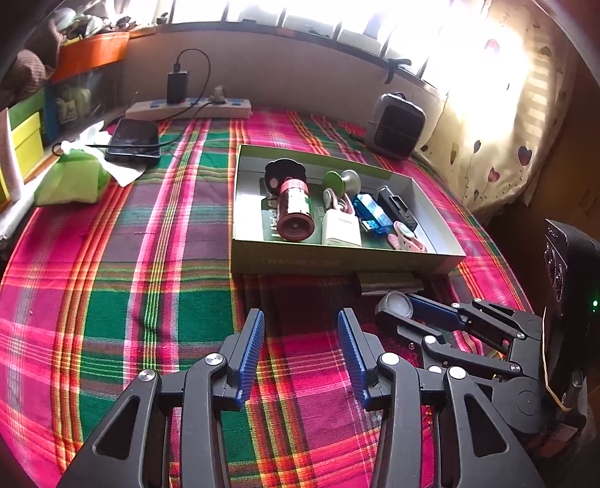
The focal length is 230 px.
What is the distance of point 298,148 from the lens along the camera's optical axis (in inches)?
13.05

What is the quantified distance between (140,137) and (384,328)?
0.366 meters

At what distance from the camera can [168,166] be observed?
0.754 ft

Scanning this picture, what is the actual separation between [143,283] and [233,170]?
0.170 m

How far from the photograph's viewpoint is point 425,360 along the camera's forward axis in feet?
0.353

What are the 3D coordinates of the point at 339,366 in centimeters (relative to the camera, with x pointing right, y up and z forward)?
(2.7, -7.4, 14.1)

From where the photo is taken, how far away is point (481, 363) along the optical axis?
0.285 ft

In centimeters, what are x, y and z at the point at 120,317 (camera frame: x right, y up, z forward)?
(-12.1, -4.2, 11.8)

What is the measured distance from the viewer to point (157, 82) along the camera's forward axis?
0.369m

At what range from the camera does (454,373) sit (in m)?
0.062

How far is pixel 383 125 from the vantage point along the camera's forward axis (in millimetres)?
387

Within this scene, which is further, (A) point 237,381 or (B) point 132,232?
(B) point 132,232

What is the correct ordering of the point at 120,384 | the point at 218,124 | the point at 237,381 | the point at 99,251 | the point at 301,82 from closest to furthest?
the point at 237,381 < the point at 120,384 < the point at 99,251 < the point at 218,124 < the point at 301,82

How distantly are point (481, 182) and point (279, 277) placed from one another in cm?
70.0

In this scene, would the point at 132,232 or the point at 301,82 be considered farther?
the point at 301,82

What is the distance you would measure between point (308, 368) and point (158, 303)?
0.357 feet

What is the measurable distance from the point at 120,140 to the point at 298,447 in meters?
0.361

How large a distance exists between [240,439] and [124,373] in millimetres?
79

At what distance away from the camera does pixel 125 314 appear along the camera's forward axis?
12.0cm

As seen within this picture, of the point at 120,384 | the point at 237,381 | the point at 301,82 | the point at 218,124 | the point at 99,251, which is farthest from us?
the point at 301,82

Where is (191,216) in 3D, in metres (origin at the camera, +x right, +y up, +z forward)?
(-0.098, 0.035, 0.190)

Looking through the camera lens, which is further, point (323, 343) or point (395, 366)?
point (323, 343)

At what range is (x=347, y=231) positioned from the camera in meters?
0.195
